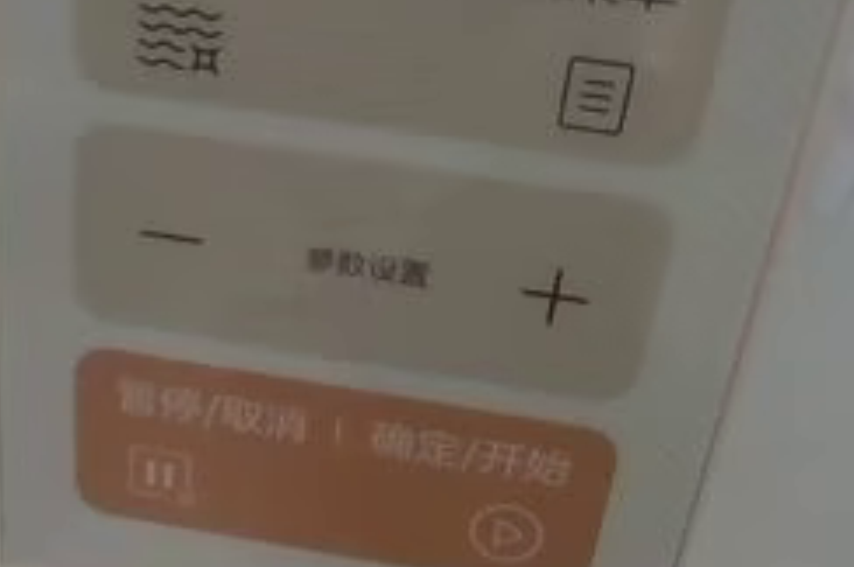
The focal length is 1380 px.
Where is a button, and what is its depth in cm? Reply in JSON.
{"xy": [470, 278], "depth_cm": 13.8}
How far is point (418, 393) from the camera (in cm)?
14.6
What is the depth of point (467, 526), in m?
0.154
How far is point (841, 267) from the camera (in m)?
0.394
